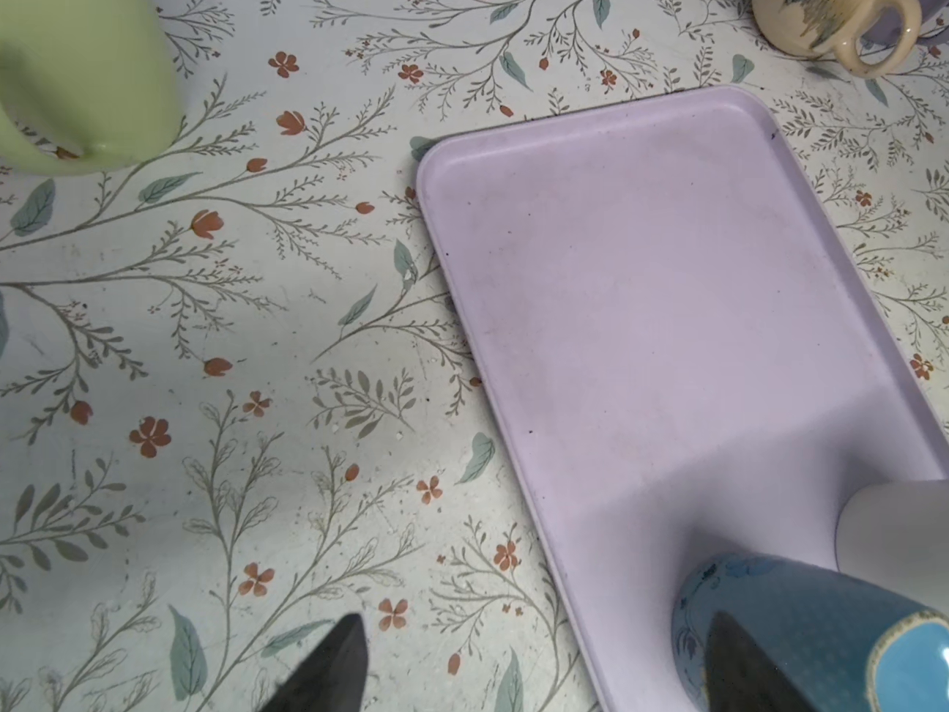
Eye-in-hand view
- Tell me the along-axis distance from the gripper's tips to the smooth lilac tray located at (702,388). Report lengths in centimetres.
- Something like 19.6 centimetres.
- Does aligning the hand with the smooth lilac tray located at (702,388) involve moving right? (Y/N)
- Y
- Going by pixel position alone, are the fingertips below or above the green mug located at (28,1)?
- In the image, the fingertips are below the green mug located at (28,1).
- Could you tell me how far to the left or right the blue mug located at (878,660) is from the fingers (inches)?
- Close to 4.6 inches right.
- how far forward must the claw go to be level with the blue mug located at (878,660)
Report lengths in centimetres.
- 4.3 centimetres or so.
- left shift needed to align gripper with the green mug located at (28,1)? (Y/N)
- Y
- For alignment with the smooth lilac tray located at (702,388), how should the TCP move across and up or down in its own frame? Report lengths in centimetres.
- It's 10.4 centimetres right and 6.1 centimetres down.
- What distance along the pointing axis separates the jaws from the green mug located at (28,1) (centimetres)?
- Looks like 14.7 centimetres.
